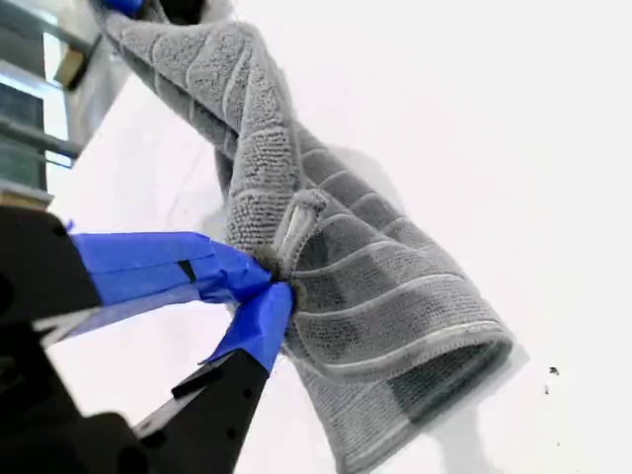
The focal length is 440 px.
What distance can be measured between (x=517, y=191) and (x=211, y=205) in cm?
25.7

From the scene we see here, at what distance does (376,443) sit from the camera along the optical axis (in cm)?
21.6

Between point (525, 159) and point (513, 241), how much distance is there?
40 millimetres

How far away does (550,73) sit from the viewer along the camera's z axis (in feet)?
0.700

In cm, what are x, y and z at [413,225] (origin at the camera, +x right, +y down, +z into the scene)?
(5.0, -0.6, 24.0)

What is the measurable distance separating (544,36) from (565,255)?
0.366 ft

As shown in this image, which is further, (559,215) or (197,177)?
(197,177)

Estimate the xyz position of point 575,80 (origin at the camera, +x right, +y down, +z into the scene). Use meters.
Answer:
(0.117, -0.071, 0.205)

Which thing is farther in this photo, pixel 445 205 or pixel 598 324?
pixel 445 205

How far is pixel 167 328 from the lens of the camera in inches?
14.73

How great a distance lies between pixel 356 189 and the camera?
26.0 cm

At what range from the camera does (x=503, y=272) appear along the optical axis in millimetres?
202

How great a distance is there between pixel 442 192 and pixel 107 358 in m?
0.362

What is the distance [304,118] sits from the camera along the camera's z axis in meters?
0.331

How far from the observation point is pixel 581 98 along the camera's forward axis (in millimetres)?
201

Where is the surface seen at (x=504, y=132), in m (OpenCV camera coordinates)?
(0.091, -0.051, 0.222)

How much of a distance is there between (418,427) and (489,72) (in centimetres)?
18.2

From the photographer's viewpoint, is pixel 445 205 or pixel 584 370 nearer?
pixel 584 370

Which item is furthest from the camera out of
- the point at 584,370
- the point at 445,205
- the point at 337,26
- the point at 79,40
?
the point at 79,40

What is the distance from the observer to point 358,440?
220 mm

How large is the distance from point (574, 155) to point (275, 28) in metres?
0.282

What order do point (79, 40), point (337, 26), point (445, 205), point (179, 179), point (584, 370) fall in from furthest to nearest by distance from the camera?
point (79, 40)
point (179, 179)
point (337, 26)
point (445, 205)
point (584, 370)

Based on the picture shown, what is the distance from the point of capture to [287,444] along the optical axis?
258mm
